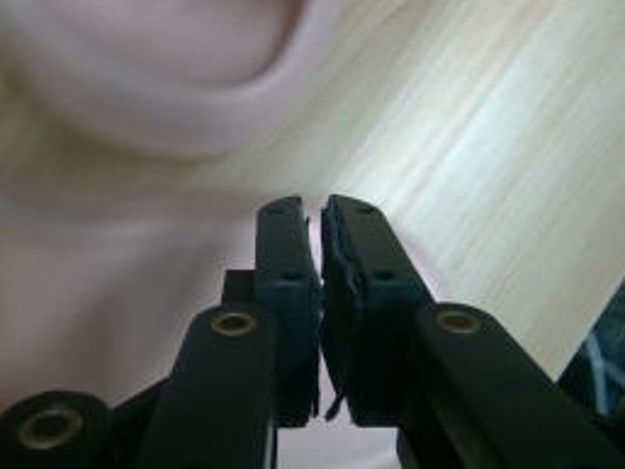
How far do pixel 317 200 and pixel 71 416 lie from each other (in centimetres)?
12.7

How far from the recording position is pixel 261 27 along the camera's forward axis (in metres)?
0.17

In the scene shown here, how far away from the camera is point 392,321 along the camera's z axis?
0.279 feet

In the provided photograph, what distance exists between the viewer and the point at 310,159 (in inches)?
7.05

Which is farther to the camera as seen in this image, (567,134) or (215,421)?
(567,134)

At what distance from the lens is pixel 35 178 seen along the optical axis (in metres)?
0.16

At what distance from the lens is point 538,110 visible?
19.5cm

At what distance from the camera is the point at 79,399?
0.06 metres

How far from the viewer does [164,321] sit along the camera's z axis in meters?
0.16

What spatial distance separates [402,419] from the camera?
8.7cm

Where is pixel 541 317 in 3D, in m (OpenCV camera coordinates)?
(0.083, 0.030, 0.197)

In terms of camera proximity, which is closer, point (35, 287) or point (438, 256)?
point (35, 287)

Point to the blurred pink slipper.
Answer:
(6,353)

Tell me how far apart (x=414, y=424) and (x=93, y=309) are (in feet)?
0.36

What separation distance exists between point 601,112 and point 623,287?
8.9 centimetres

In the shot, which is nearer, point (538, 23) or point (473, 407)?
point (473, 407)

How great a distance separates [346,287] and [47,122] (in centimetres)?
12.2

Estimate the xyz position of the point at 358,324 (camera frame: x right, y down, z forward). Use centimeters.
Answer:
(0.7, 1.5, 8.5)
